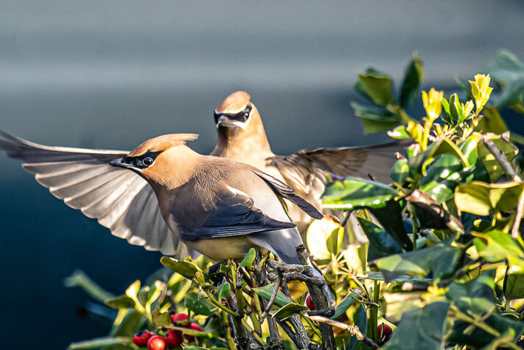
**Question:** Could you tell me whether the second cedar waxwing @ x=217, y=199 would fit into a gap 2.6 centimetres wide? Write 1 for yes and 0 for no.
**Answer:** 0

